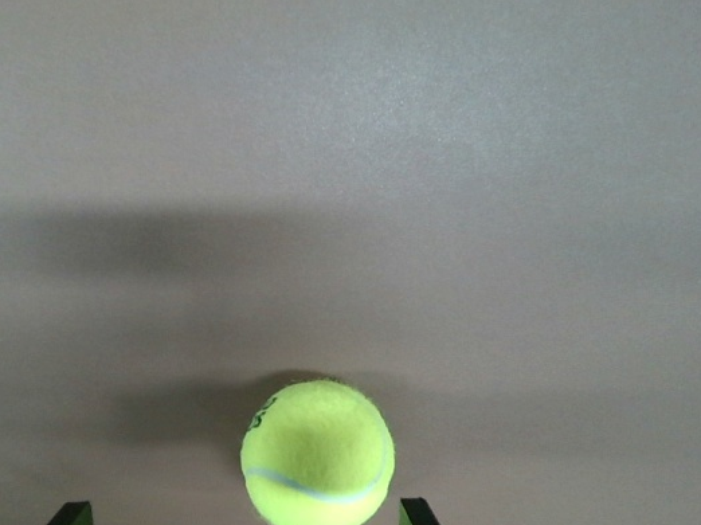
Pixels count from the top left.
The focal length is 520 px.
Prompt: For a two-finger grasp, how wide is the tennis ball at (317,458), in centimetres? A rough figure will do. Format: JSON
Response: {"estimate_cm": 7}

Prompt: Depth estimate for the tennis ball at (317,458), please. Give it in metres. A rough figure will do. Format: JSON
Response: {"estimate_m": 0.21}

